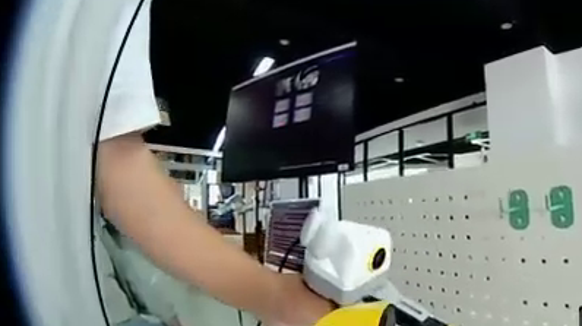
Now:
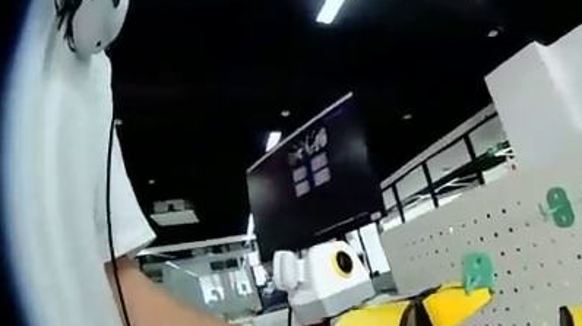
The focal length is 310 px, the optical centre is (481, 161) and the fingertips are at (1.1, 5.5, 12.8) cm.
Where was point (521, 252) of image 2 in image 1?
[470, 240]
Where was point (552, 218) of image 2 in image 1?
[508, 217]
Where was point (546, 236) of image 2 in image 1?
[497, 232]
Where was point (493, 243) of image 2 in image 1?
[446, 224]
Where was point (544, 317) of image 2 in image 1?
[475, 307]
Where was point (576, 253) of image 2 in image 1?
[521, 257]
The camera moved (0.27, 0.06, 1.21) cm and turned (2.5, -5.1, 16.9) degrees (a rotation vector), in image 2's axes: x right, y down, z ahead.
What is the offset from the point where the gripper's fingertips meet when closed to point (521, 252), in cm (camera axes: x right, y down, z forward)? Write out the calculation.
Same point in image 1: (470, 240)
Lens distortion: small
Without the rotation = (470, 240) rotated by (-2.5, 5.1, -16.9) degrees = (523, 250)
Disparity in x = 523 - 521 = 2 px, too small to triangulate
Depth ≈ 36.3 cm
Right of the camera ≈ 4.9 cm
Down from the camera ≈ 11.0 cm
Offset = (right, down, depth) - fingertips = (4.9, 11.0, 36.3) - (1.1, 5.5, 12.8) = (3.8, 5.5, 23.5) cm
Would the fingertips close on that exact spot? no
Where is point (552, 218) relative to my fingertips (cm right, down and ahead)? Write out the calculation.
Same point in image 1: (508, 217)
Lens distortion: small
Without the rotation = (508, 217) rotated by (-2.5, 5.1, -16.9) degrees = (554, 217)
Disparity in x = 554 - 552 = 2 px, too small to triangulate
Depth ≈ 33.3 cm
Right of the camera ≈ 7.8 cm
Down from the camera ≈ 6.3 cm
Offset = (right, down, depth) - fingertips = (7.8, 6.3, 33.3) - (1.1, 5.5, 12.8) = (6.7, 0.8, 20.5) cm
Would the fingertips close on that exact spot? no
